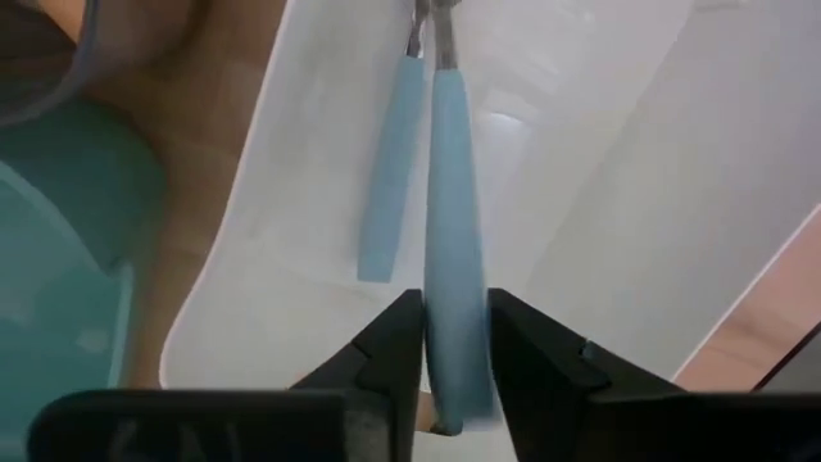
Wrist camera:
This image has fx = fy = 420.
Taking the light-blue handle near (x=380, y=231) as reference, the teal bin near (x=81, y=173) appears on the left side in the photo.
the depth move for the teal bin near (x=81, y=173) to reach the light-blue handle, relative to the camera, is farther
best vertical move in the frame to get away from the teal bin near (x=81, y=173): down
